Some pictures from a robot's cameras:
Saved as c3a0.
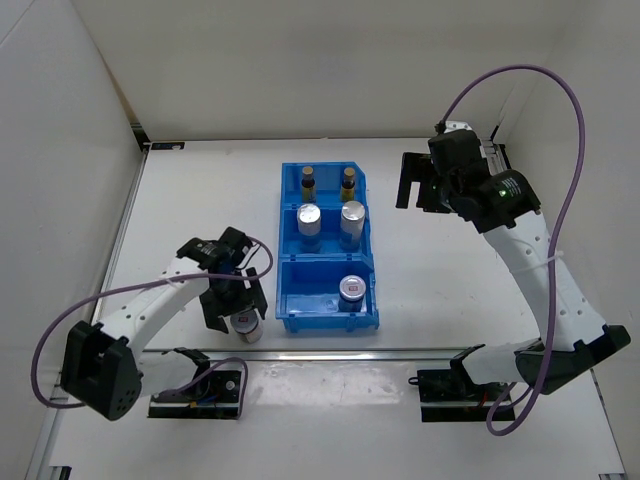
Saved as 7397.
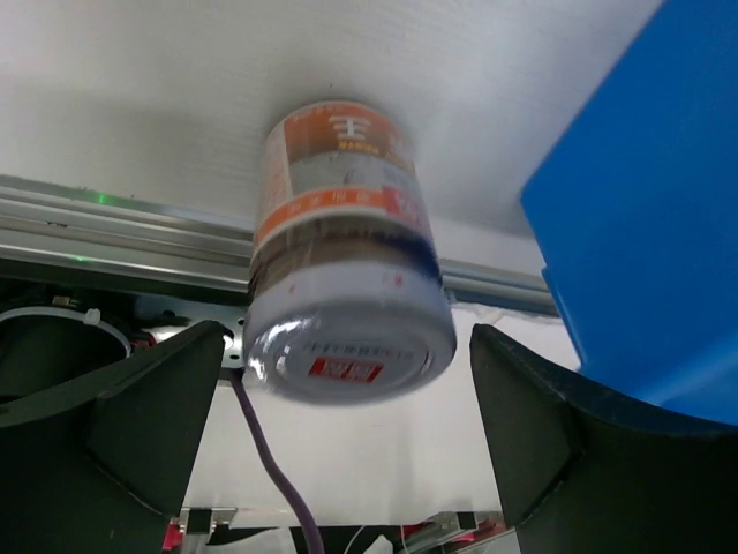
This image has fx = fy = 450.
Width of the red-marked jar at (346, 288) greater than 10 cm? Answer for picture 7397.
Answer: No
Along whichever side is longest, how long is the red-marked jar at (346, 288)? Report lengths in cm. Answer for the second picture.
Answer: 10.4
